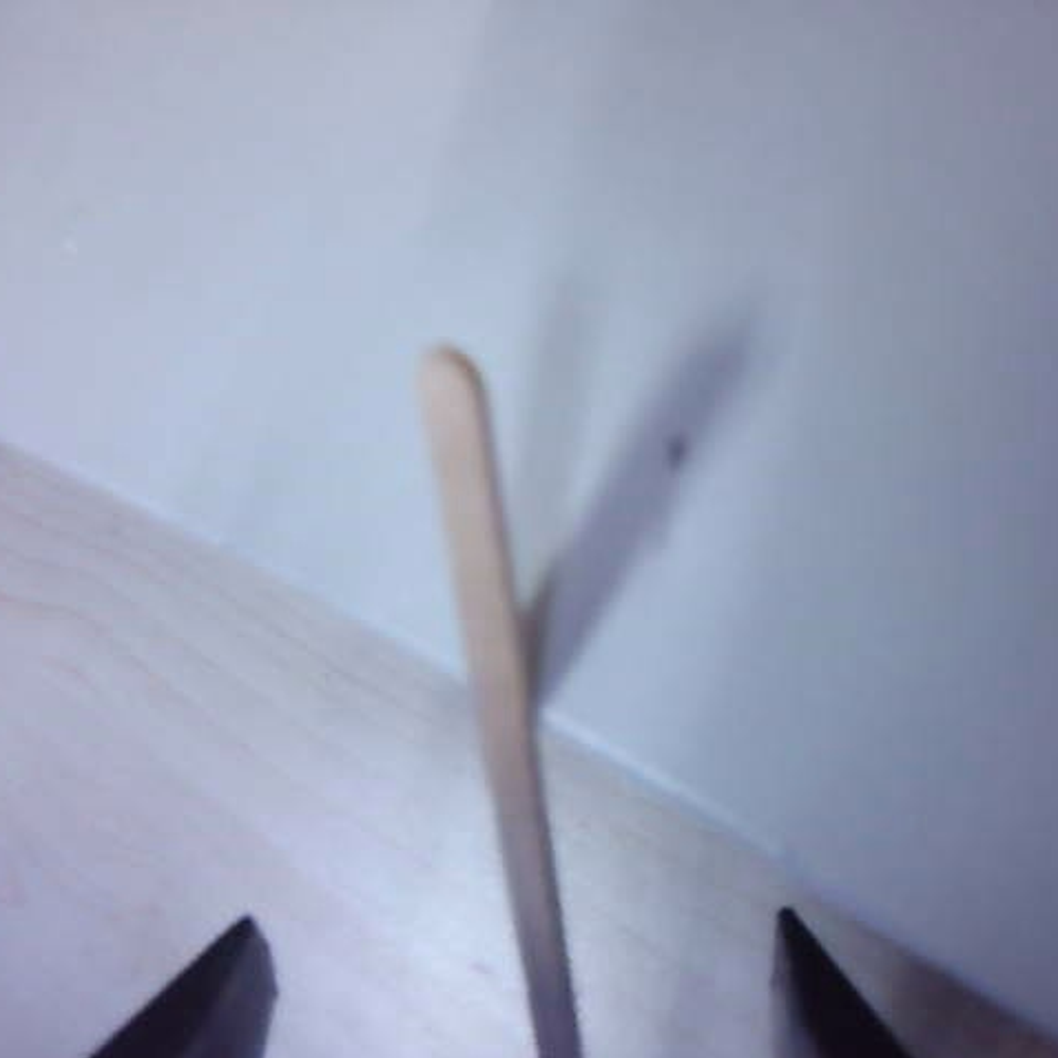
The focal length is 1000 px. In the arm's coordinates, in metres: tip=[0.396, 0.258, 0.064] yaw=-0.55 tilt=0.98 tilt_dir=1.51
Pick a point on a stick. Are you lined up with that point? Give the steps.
Stick: at (501, 709)
Spot straight below the gripper: (746, 895)
Error right in the picture: about 0.011 m, after correcting for the viewing angle (in raw pixels, the point is left of the landing spot)
Error up in the picture: about 0.018 m
Picture right, in the arm's axes = (cos(yaw), sin(yaw)) = (cos(-0.55), sin(-0.55)) = (0.853, -0.523)
Picture up, in the arm's axes = (-sin(yaw), cos(yaw)) = (0.523, 0.853)
Move = error right * picture right + error up * picture up = 0.011 * (0.853, -0.523) + 0.018 * (0.523, 0.853) = (0.019, 0.010) m
Target = tip + move = (0.396, 0.258) + (0.019, 0.010) = (0.415, 0.268) m
Distance to move = sqrt(0.019^2 + 0.010^2) = 0.021 m
Lined up (within 0.02 m)? 0.021 >= 0.02, so no
